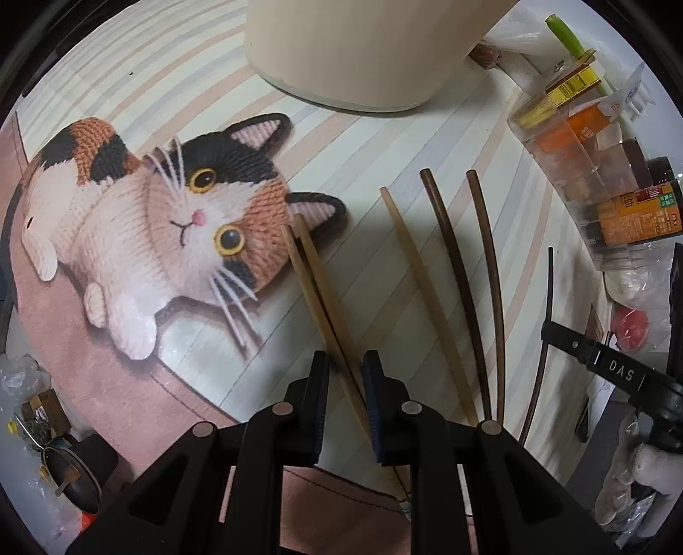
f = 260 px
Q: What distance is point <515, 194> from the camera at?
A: Roughly 0.179 m
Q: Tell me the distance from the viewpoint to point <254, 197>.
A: Roughly 0.125 m
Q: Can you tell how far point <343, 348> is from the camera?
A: Roughly 0.129 m
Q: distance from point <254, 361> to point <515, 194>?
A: Roughly 0.232 m
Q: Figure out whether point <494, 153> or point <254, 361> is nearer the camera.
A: Point <254, 361>
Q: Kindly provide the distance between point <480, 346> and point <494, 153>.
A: Roughly 0.164 m
